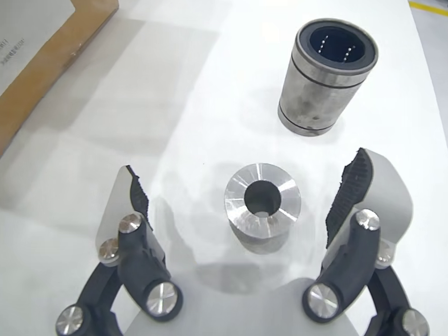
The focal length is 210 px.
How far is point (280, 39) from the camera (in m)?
0.23
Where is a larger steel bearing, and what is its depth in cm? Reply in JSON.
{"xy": [328, 76], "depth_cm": 12.0}
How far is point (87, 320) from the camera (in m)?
0.06
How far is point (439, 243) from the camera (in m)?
0.14
